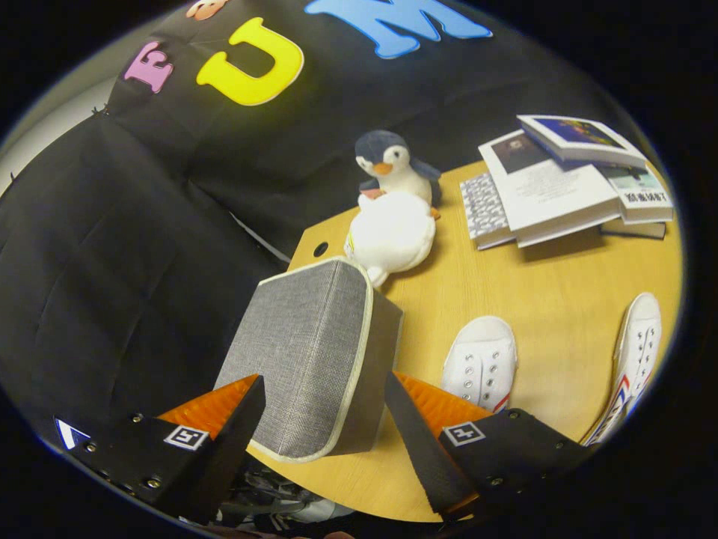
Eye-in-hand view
### The point located at (389, 157) and the spot at (152, 302): which one is nearer to the camera?
The point located at (389, 157) is closer to the camera.

### Which is nearer to us in this shot, the spot at (220, 179) or the grey storage box located at (307, 359)?
Closer: the grey storage box located at (307, 359)

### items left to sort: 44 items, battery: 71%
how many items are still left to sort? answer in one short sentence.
there are 44 items left to sort.

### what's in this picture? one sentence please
a fisheye view of a wooden table with a grey fabric box, a couple of plush toys, a pile of books and a pair of white sneakers, with a black cloth backdrop behind and gripper jaws in front.

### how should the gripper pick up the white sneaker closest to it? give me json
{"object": "white sneaker", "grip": "pinch the sides firmly but gently", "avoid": "crushing the soft upper", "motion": "lift straight up, slowly"}

### How much deeper does the spot at (238, 271) sit in the image than the spot at (185, 287)?
Roughly 192 millimeters farther from the camera.

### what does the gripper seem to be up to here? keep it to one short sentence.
it looks like it's about to grab or move the grey fabric box.

